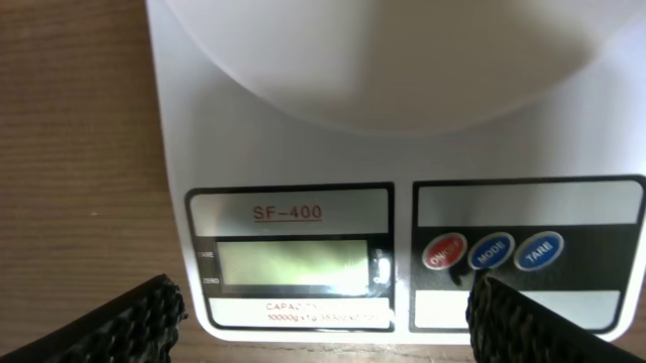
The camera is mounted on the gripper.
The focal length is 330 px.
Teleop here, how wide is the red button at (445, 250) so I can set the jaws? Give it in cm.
1.5 cm wide.
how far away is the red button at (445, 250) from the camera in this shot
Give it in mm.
105 mm from the camera.
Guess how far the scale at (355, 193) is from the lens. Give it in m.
Its depth is about 0.102 m.
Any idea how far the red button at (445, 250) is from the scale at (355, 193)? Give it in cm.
approx 3.5 cm
